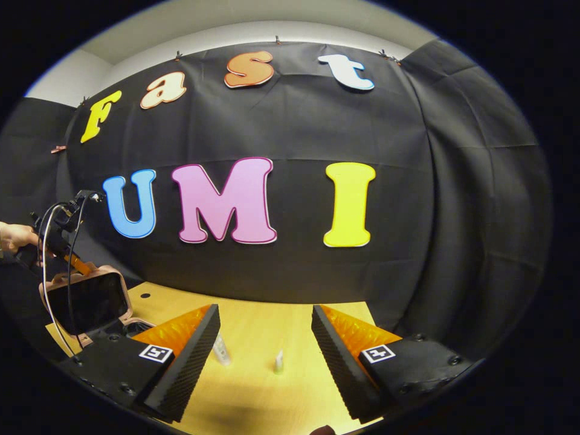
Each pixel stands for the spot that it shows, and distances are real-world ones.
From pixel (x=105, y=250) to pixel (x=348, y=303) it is 47.9 inches.
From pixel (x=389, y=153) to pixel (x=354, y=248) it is 15.4 inches.
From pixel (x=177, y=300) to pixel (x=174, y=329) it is 30.8 inches.
